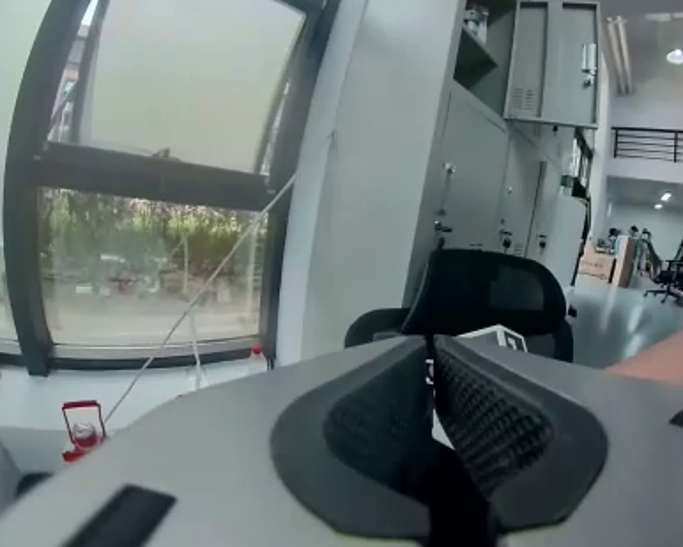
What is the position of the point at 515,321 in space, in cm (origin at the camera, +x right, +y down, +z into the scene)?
(35.9, 12.1, 50.0)

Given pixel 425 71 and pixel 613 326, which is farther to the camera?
pixel 613 326

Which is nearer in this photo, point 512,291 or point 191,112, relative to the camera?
point 512,291

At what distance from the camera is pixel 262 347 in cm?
127.8

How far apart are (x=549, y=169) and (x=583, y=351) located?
5.616ft

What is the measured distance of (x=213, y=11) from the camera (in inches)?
29.21

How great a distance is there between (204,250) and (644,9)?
9.345 feet

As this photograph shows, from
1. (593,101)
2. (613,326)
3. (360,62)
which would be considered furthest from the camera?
(613,326)

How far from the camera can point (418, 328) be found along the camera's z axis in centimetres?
46.5

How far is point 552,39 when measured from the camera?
395 millimetres

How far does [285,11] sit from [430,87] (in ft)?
3.07

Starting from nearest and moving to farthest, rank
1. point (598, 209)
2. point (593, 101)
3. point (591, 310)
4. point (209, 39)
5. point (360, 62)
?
point (593, 101)
point (360, 62)
point (209, 39)
point (591, 310)
point (598, 209)

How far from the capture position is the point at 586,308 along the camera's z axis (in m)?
2.28

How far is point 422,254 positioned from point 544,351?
0.39 m

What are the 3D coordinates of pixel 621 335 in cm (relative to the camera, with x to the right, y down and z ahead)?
(249.1, 78.7, 167.1)

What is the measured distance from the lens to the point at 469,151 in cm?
50.4

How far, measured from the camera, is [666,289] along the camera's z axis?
2.19 meters

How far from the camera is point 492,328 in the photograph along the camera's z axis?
323mm

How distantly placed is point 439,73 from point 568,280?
149.3 cm

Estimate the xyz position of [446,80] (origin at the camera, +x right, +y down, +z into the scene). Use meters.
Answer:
(0.187, -0.377, 0.406)

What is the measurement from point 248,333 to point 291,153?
0.85 meters

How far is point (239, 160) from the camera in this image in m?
1.10

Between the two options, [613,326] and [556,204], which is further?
[613,326]
